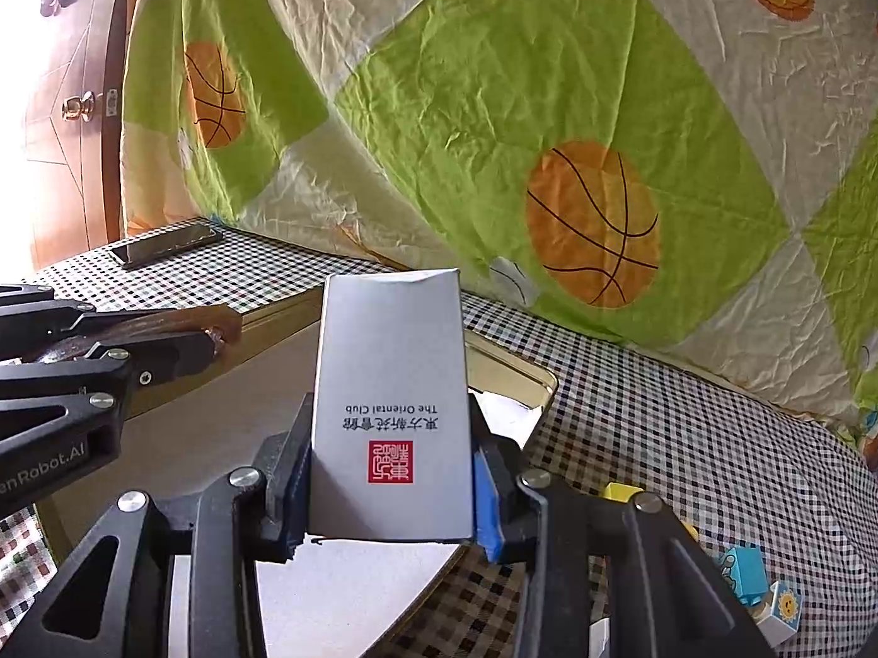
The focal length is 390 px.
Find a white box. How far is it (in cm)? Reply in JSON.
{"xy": [391, 471], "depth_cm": 8.8}
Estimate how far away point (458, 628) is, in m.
0.133
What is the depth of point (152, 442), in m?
0.193
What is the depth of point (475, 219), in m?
0.394
